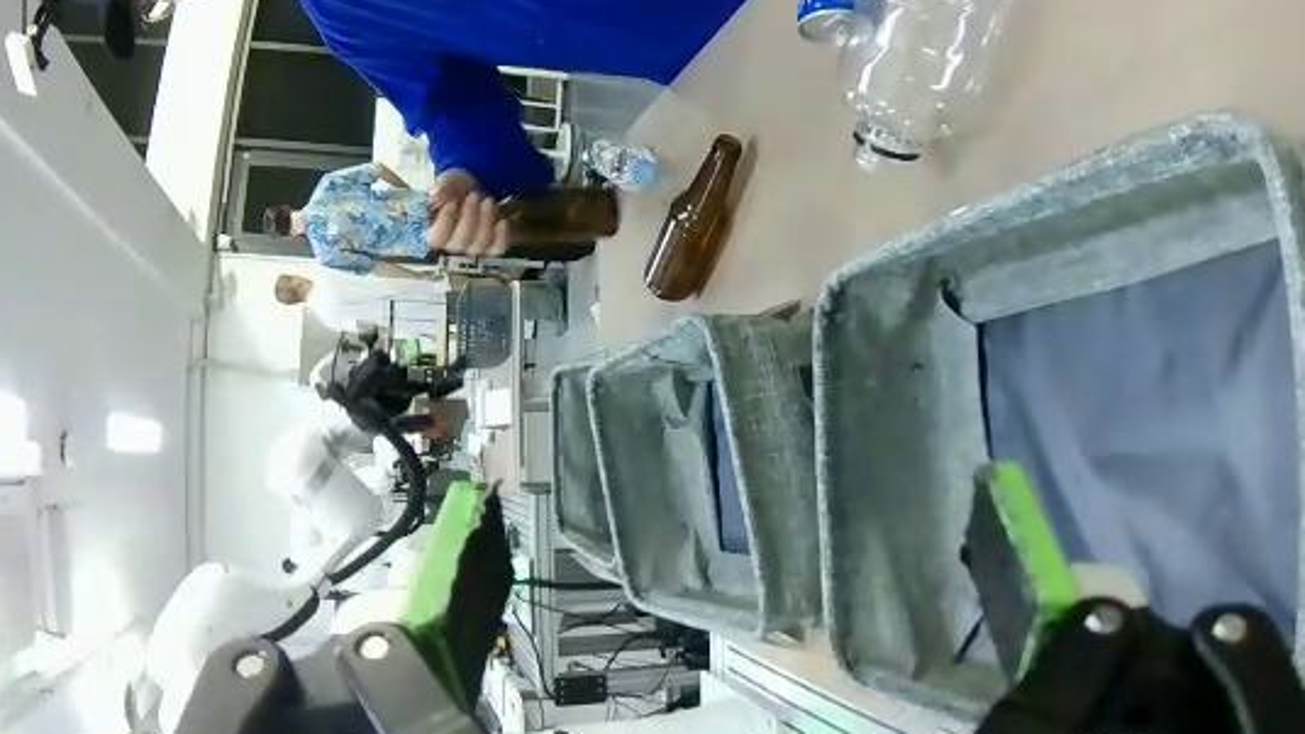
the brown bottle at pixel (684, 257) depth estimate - 83 centimeters
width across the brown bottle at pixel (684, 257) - 5 centimeters
